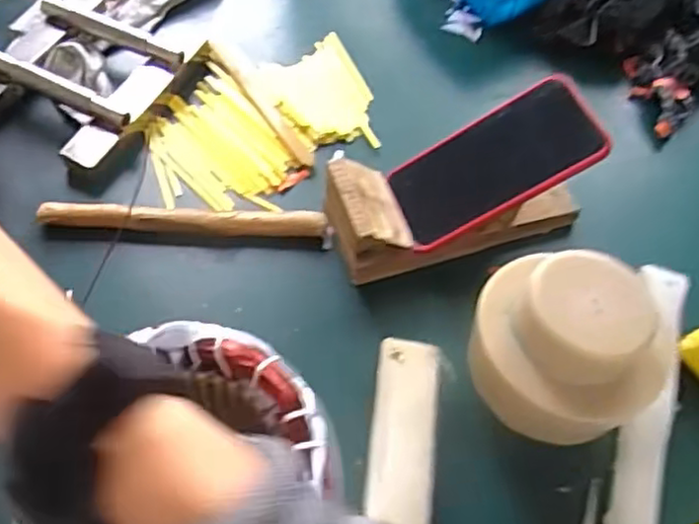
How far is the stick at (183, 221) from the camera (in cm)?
58.3
